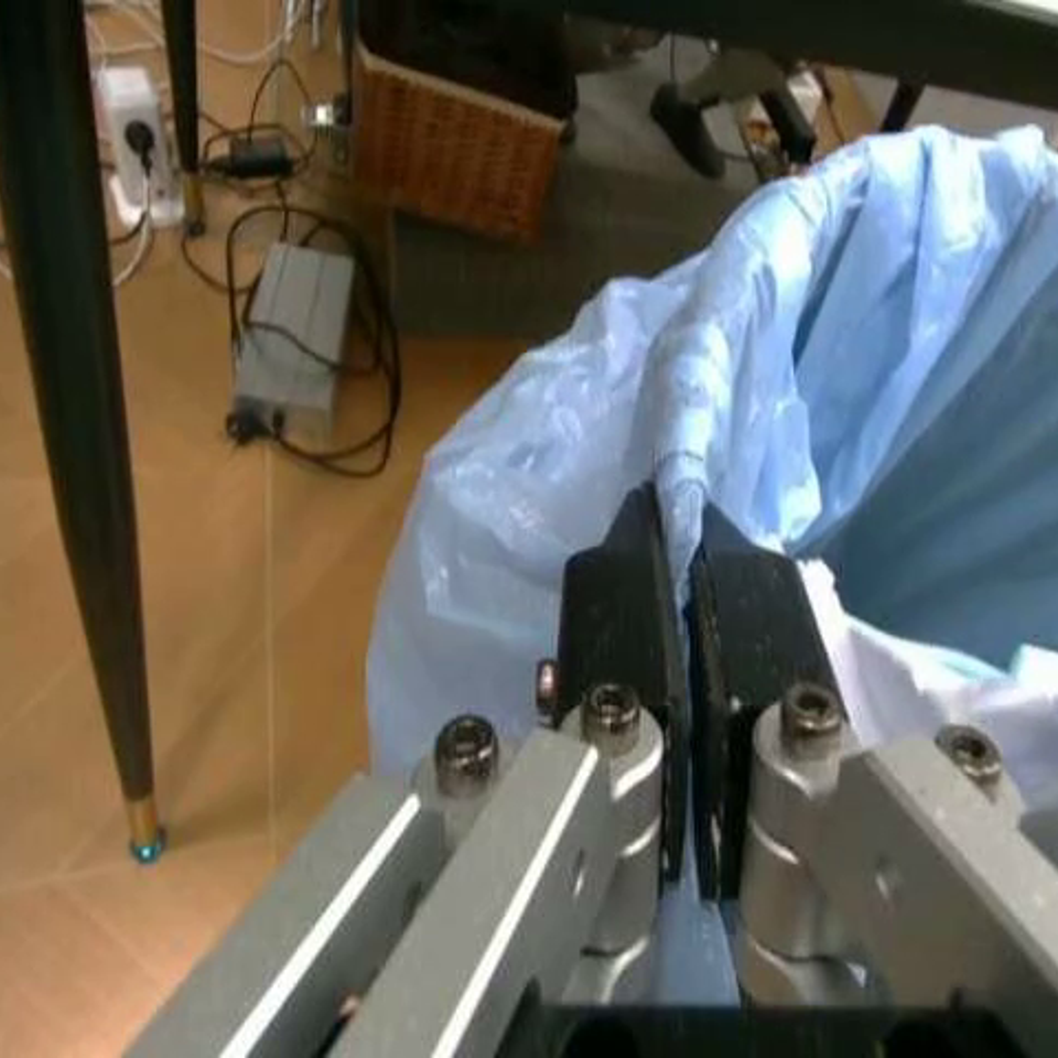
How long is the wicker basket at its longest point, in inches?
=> around 11.2 inches
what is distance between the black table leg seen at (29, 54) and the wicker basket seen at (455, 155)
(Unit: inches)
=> Just about 30.9 inches.
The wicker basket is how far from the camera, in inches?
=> Depth: 41.9 inches.
